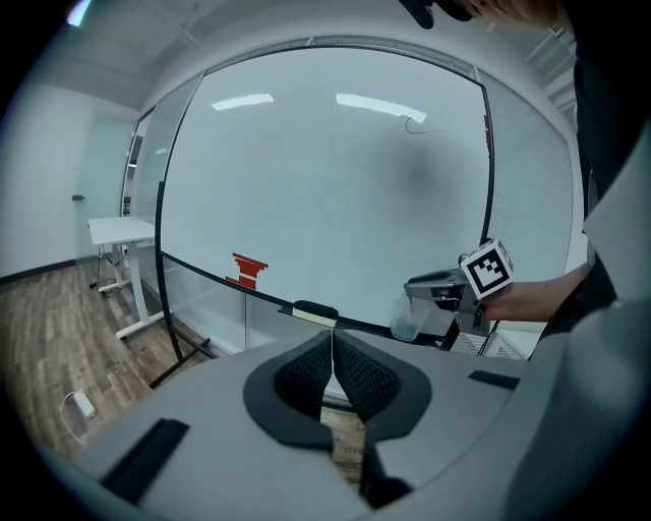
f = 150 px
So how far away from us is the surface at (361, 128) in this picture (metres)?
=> around 0.320 metres
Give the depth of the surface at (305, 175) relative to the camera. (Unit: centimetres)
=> around 36.3 centimetres
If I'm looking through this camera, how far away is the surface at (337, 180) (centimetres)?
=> around 35.4 centimetres
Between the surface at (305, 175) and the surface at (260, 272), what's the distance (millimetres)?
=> around 296 millimetres
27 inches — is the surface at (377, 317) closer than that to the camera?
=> yep
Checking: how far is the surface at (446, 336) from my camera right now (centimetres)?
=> around 36.5 centimetres
